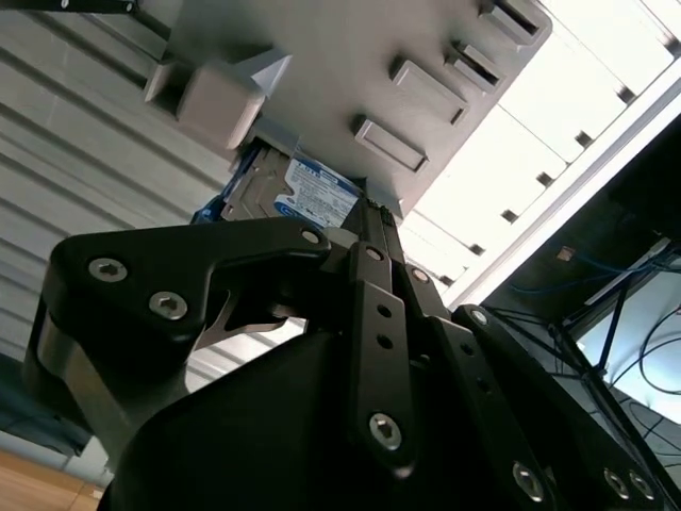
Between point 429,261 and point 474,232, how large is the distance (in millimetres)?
46

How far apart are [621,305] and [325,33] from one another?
48.78 inches

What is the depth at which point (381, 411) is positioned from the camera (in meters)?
0.070

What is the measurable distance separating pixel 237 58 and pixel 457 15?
5.98 inches

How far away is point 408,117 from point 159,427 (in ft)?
0.953

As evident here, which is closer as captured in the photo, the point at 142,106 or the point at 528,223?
the point at 142,106

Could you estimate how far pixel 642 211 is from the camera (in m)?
1.121

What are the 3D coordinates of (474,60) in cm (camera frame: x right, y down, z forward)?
(8.9, -12.7, 27.6)

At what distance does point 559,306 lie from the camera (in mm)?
1421

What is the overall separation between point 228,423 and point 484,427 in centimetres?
4.4

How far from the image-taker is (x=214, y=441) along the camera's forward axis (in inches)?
2.36

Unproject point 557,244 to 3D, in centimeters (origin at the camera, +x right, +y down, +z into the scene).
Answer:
(68.1, -2.8, 131.1)

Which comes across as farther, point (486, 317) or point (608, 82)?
point (608, 82)

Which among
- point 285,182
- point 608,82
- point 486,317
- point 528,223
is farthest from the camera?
point 528,223

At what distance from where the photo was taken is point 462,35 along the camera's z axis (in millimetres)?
284

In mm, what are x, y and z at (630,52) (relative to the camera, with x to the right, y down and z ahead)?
(206, -142, 294)

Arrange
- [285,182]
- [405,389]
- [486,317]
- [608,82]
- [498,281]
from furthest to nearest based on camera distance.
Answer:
[498,281], [608,82], [285,182], [486,317], [405,389]

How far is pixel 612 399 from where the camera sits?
105.2 centimetres

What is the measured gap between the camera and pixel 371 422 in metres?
0.067

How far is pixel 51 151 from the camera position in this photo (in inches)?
13.11

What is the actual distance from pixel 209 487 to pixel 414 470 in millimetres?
31

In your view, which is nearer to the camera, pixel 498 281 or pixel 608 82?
pixel 608 82

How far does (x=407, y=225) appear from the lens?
0.362 m
